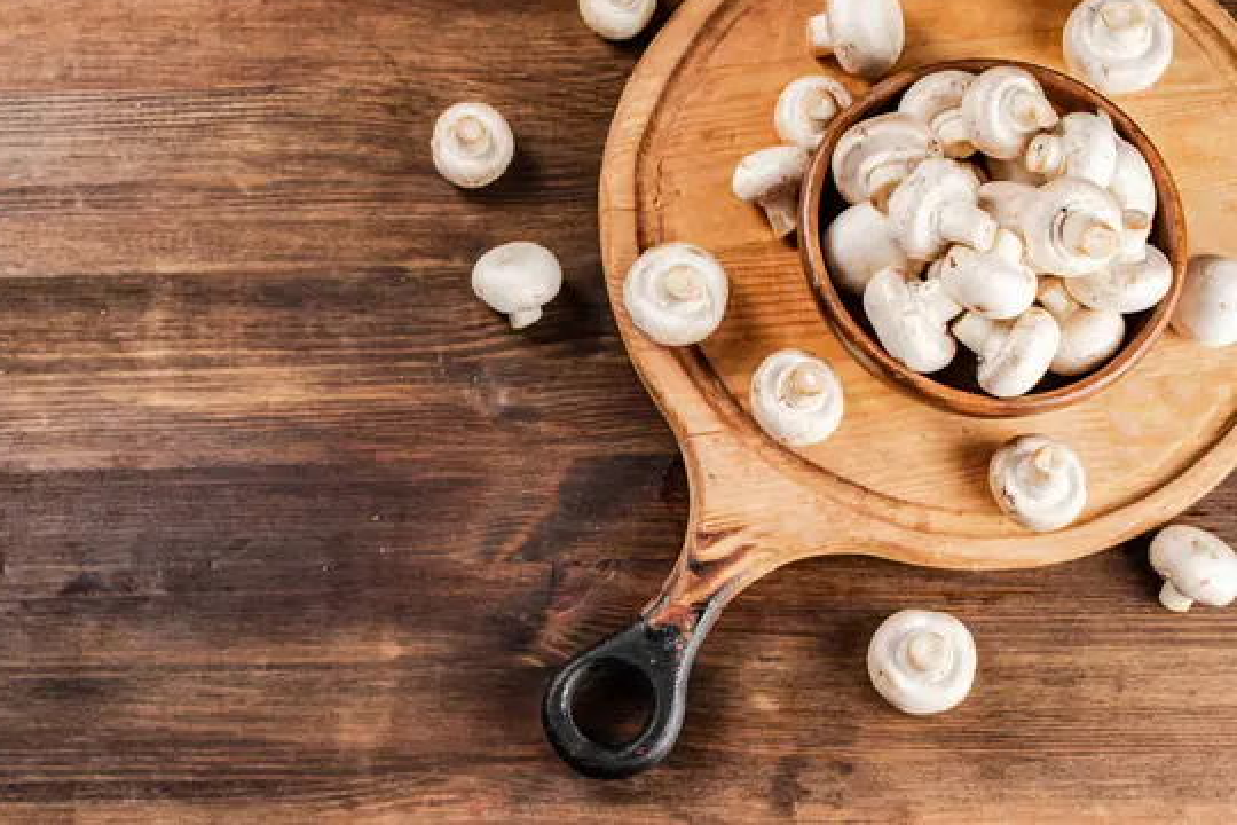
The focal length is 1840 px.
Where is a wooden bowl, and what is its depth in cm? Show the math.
Pixel: (960, 372)
Endpoints: (800, 248), (1180, 276)
Span in the image = √((1180 − 800)² + (276 − 248)²) = 381 px
Physical span ≈ 14.0 cm
Distance = focal length × physical span / span in the image = 1840 × 14.0 / 381 = 67.6 cm
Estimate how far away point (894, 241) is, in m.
0.671
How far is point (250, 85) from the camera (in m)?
0.812
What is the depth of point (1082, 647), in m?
0.773
